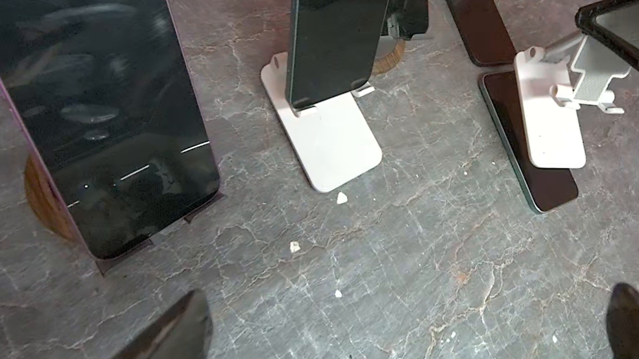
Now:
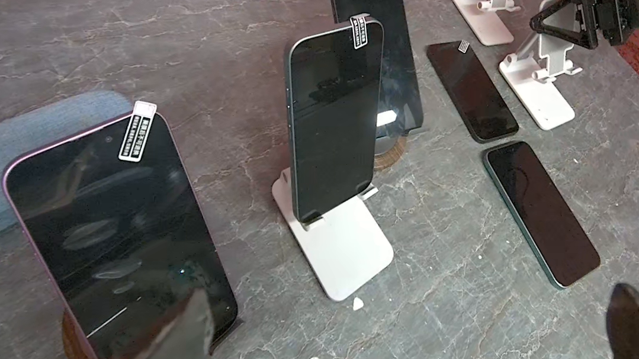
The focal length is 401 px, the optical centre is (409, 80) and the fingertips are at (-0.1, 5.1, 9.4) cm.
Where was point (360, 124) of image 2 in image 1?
[371, 6]
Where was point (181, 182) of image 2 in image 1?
[167, 33]
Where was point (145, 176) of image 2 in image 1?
[127, 17]
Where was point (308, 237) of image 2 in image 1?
[298, 125]
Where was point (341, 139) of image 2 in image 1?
[348, 19]
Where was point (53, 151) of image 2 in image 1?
out of view
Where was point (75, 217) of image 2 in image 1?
[42, 42]
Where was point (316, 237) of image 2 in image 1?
[306, 126]
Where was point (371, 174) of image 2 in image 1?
[368, 73]
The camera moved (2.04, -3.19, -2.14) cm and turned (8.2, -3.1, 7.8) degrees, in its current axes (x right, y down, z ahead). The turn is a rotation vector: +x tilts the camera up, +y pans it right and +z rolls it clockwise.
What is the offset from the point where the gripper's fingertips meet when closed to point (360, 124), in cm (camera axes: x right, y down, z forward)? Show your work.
Match in image 1: (371, 6)
Lens distortion: small, but non-square pixels can throw off triangulation
Depth by eye: about 30.0 cm
Right of the camera: about -3.6 cm
Down from the camera: about 3.0 cm
Offset = (right, down, depth) - fingertips = (-3.6, 3.0, 30.0) - (-0.1, 5.1, 9.4) = (-3.5, -2.1, 20.6) cm
Between the fingers? no
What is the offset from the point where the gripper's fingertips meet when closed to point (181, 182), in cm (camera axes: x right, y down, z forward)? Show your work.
Match in image 1: (167, 33)
Lens distortion: small, but non-square pixels can throw off triangulation
Depth by eye: about 23.5 cm
Right of the camera: about -13.4 cm
Down from the camera: about 5.6 cm
Offset = (right, down, depth) - fingertips = (-13.4, 5.6, 23.5) - (-0.1, 5.1, 9.4) = (-13.3, 0.5, 14.1) cm
Between the fingers? no
